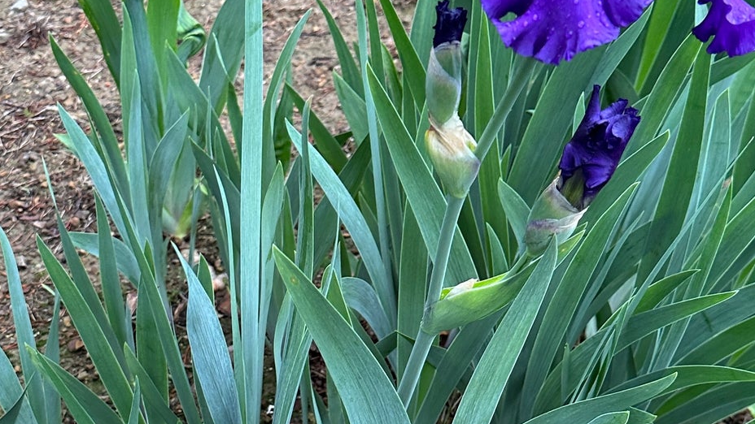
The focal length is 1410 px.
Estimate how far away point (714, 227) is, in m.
0.789
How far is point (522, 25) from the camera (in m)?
0.539
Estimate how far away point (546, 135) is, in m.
0.829
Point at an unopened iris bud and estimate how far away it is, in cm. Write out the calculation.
Position in the image: (446, 63)
Edge pixels: (439, 126), (451, 3)
Apparent size = sqrt((451 - 439)^2 + (126 - 3)^2) = 124 px
Real size ≈ 5.3 cm
Depth = focal length * real size / apparent size = 1410 * 5.3 / 124 = 60.3 cm
